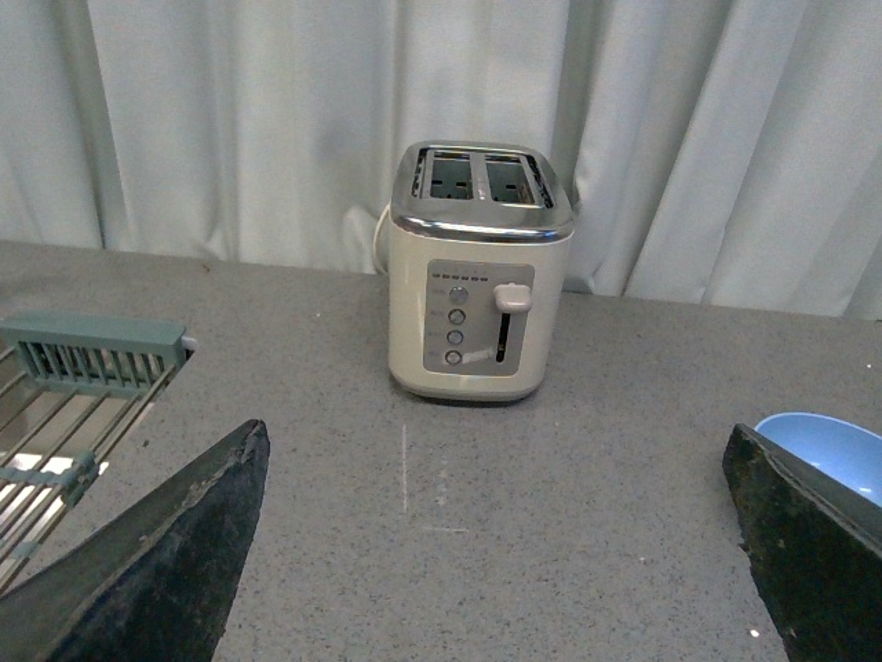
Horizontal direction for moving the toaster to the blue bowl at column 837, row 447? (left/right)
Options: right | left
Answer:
right
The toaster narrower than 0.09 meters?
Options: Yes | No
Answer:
No
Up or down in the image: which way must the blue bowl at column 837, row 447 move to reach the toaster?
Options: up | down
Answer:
up
